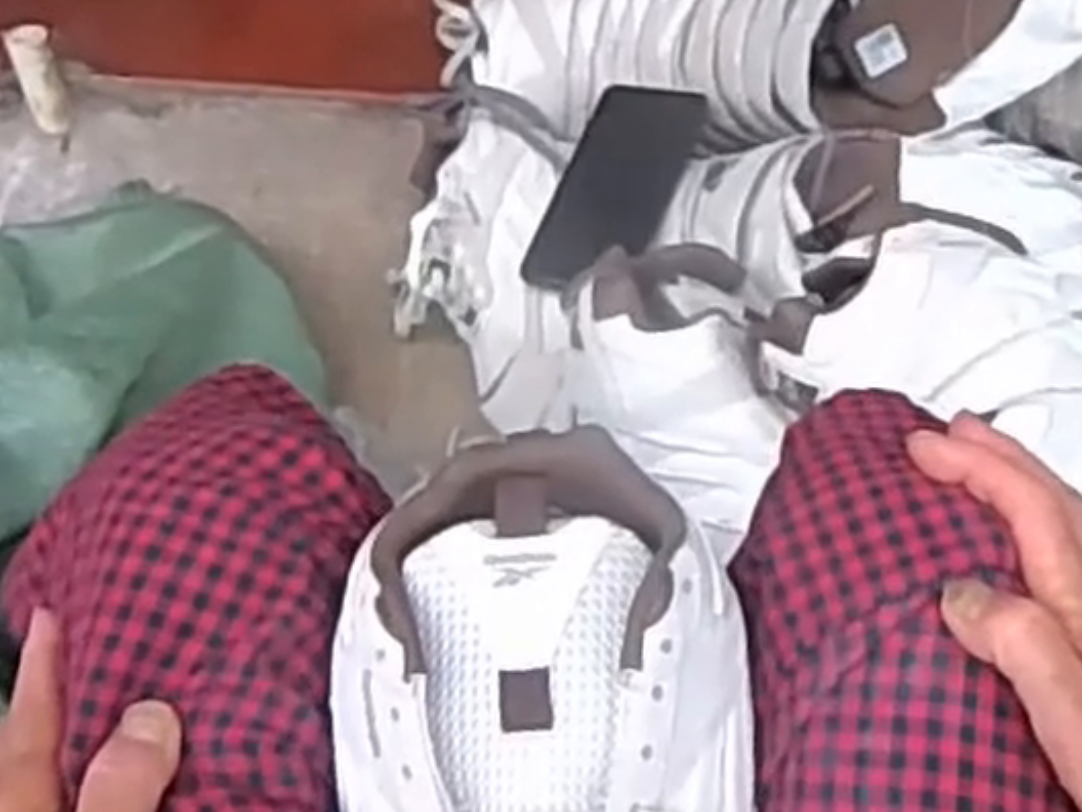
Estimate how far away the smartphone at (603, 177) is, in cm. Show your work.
Opposite edges: (667, 90), (562, 291)
Physical size parallel to the image plane ≈ 14.5 cm
Apparent size = √((667 - 562)² + (291 - 90)²) = 227 px
Focal length ≈ 1520 px
Depth = focal length · physical size / apparent size = 1520 · 14.5 / 227 = 97.1 cm
